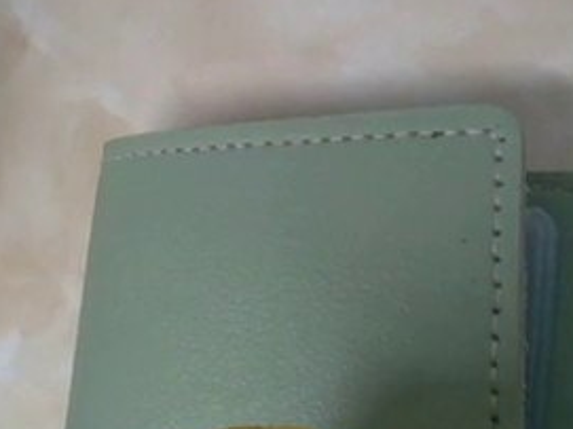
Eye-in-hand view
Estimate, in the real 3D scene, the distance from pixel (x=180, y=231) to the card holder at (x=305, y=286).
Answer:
I'd say 0.022 metres.
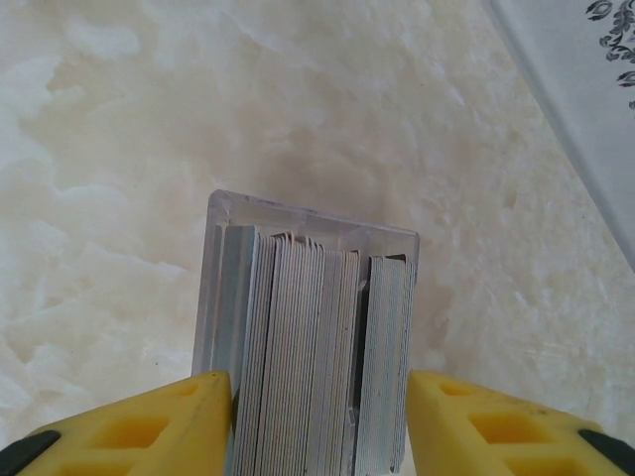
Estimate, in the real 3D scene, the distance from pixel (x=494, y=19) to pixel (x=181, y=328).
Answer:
I'd say 0.296 metres.
